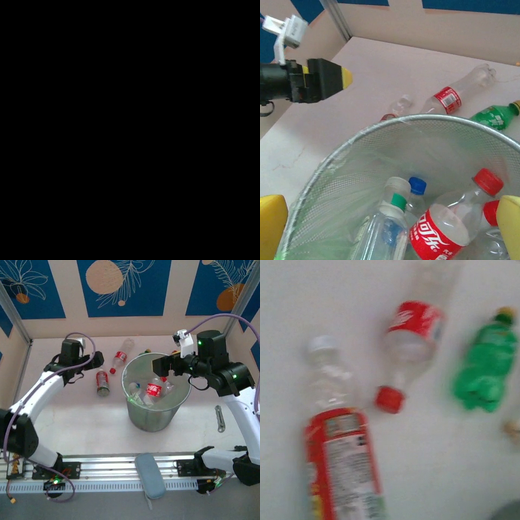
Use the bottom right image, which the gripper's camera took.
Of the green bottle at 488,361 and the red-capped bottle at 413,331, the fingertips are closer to the red-capped bottle.
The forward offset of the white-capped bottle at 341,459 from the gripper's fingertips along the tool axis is 11.1 cm.
